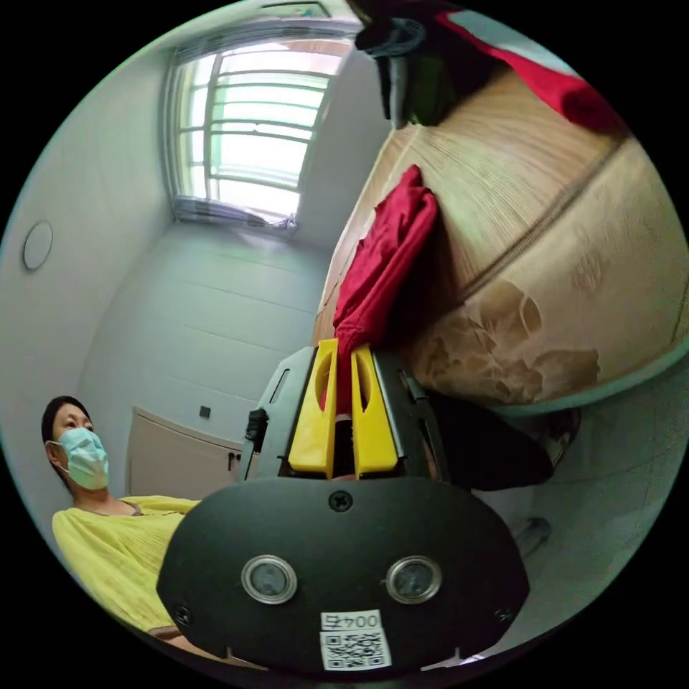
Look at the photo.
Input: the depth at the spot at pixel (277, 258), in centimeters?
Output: 278.5cm
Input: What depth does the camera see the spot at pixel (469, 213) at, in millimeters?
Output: 248mm
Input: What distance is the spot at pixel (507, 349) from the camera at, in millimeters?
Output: 173mm
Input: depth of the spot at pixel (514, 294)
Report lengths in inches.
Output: 6.5in
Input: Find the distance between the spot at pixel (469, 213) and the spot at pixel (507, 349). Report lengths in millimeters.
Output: 238mm
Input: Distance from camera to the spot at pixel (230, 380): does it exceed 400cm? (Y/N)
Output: N
